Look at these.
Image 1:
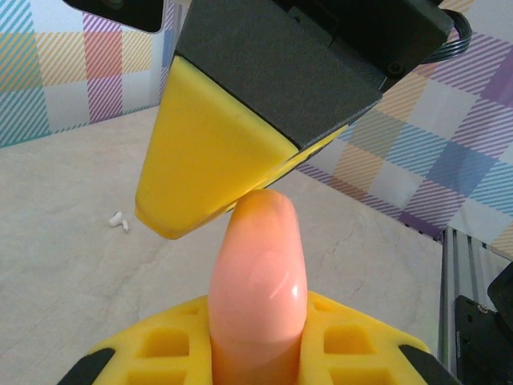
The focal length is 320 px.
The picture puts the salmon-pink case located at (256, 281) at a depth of 6.1 centimeters.
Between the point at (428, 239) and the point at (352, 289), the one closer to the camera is the point at (352, 289).
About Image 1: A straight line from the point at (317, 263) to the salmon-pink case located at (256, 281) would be 43.8 centimeters long.
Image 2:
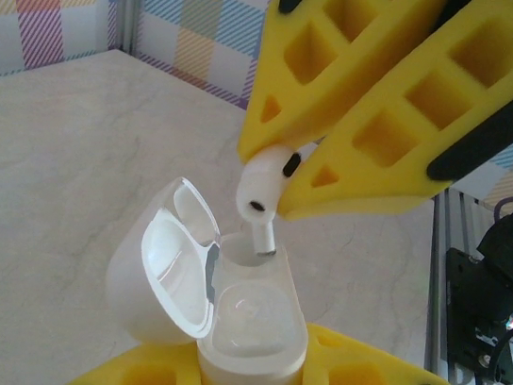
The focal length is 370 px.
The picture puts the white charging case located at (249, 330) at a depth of 7.0 centimeters.
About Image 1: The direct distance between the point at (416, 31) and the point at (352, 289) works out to 42.3 centimeters.
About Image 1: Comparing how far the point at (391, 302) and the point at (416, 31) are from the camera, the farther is the point at (391, 302).
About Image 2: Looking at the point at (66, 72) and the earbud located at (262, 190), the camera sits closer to the earbud located at (262, 190).
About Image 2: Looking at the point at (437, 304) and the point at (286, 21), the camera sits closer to the point at (286, 21).
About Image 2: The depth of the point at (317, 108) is 8.7 centimeters.
